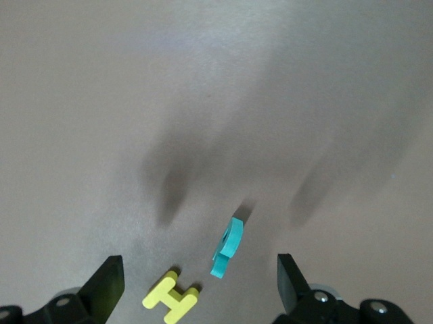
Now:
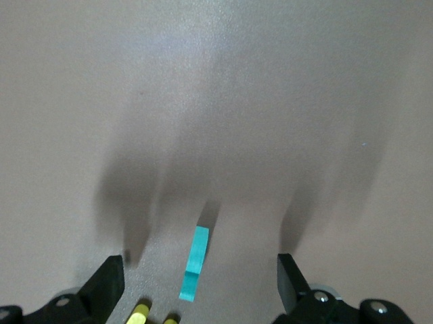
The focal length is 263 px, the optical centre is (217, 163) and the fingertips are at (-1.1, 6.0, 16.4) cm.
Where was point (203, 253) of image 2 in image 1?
[237, 241]
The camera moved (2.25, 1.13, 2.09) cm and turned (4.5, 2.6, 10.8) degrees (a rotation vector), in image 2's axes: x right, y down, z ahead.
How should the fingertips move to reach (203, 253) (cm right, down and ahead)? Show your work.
In image 1: (237, 241)
Lens distortion: small
Without the rotation = (237, 241) rotated by (-4.5, -2.6, -10.8) degrees = (242, 259)
Disparity in x = 242 - 203 = 39 px
Pixels from centre = 242 - 217 = 25 px
Depth = (focal length * move right - pixels from centre * move ahead) / disparity = (263 * 2.25 - 25 * 2.09) / 39 = (591.75 - 52.25) / 39 = 539.5 / 39 = 13.8 cm
Right of the camera = (x - centre x) * depth / focal length = (203 - 217) * 13.8 / 263 = -0.7 cm
Down from the camera = (y - centre y) * depth / focal length = (253 - 163) * 13.8 / 263 = 4.7 cm
Offset = (right, down, depth) - fingertips = (-0.7, 4.7, 13.8) - (-1.1, 6.0, 16.4) = (0.4, -1.3, -2.6) cm
Between the fingers? maybe
